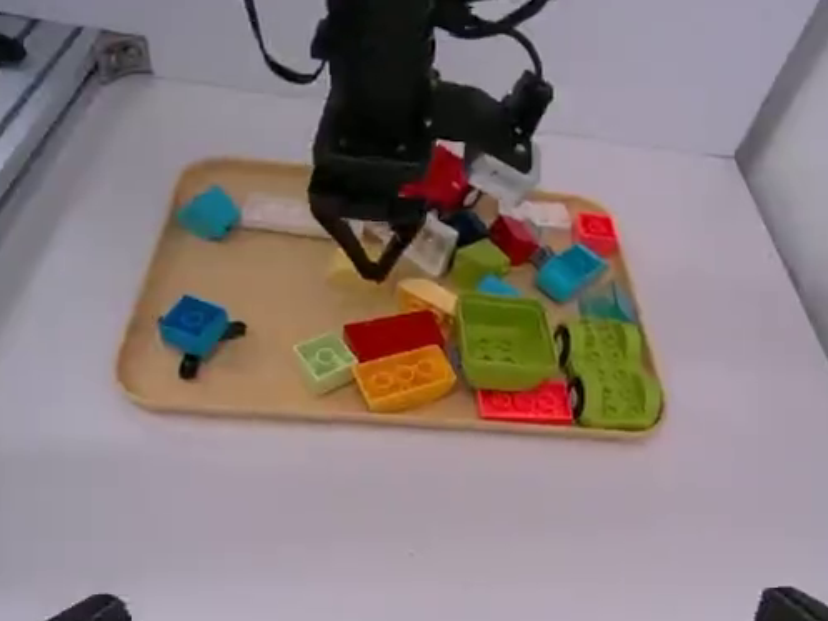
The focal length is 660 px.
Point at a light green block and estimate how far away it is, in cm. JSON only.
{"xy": [325, 360], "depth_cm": 43.8}
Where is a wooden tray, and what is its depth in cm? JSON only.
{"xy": [262, 273], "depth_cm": 50.1}
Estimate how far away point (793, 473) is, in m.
0.468
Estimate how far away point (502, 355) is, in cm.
46.1
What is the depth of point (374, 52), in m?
0.328
